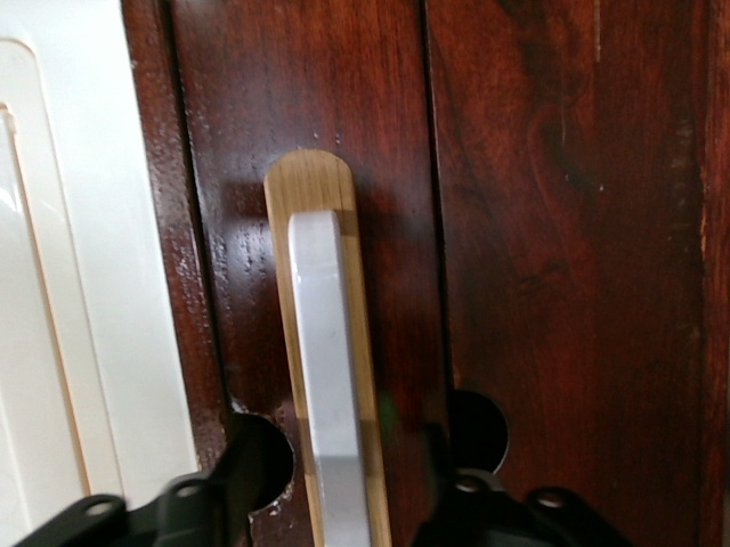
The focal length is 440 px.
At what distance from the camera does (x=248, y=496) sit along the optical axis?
0.140 metres

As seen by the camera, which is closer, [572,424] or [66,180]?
[66,180]

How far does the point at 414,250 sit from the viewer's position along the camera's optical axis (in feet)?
0.477

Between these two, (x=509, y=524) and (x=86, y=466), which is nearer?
(x=509, y=524)

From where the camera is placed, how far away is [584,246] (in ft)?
0.489

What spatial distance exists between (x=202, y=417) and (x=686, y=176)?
184mm

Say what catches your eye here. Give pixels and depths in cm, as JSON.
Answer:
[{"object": "wood strip", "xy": [309, 182], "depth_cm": 13.8}, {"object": "handle", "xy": [325, 376], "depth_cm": 12.1}]

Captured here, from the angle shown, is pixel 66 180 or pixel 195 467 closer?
pixel 66 180

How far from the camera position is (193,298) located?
0.481 ft

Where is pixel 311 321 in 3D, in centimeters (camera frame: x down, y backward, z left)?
(1.1, -11.8, 1.5)

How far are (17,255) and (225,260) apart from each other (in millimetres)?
67

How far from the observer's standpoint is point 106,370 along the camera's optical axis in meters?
0.152

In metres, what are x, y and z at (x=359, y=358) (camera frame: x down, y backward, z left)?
(0.025, -0.141, 0.003)

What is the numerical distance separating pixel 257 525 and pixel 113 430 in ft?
0.206

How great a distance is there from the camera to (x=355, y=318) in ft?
0.457

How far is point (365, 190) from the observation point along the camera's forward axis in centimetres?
14.2

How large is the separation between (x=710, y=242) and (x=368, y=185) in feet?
0.392

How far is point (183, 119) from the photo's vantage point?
5.35 inches
